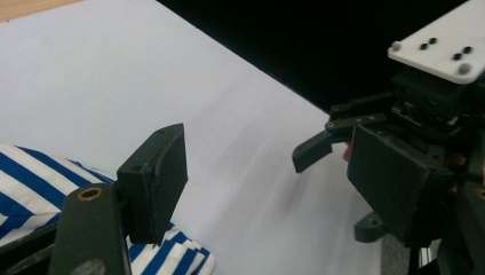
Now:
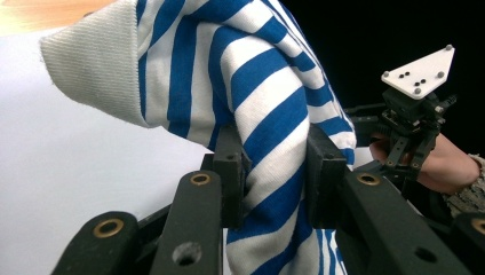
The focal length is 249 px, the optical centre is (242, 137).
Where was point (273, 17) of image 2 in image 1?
out of view
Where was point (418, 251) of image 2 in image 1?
on the gripper
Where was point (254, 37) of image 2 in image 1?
out of view
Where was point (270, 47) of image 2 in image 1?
out of view
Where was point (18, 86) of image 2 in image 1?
out of view
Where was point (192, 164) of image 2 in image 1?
hidden
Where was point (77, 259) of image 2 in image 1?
on the gripper
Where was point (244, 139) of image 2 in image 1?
moved
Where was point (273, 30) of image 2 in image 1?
out of view
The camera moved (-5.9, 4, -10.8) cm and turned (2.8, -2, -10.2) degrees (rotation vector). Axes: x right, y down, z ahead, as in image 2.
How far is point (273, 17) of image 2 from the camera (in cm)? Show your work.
Match in image 1: out of view, so can't triangulate
Estimated depth ≈ 8.6 cm
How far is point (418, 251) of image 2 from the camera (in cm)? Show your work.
Match in image 1: it moves with the camera, so can't triangulate
Estimated depth ≈ 4.9 cm
